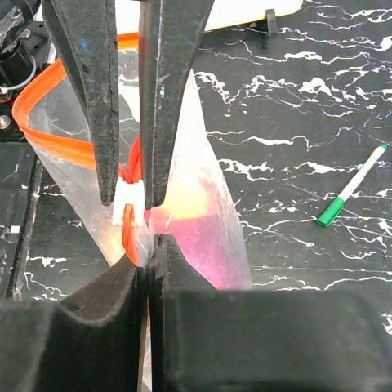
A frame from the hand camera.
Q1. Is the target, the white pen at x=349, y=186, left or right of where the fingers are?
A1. Right, I think.

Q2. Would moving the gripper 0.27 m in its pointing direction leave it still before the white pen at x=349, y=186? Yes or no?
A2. no

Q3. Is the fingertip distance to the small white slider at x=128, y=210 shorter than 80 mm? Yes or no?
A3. yes

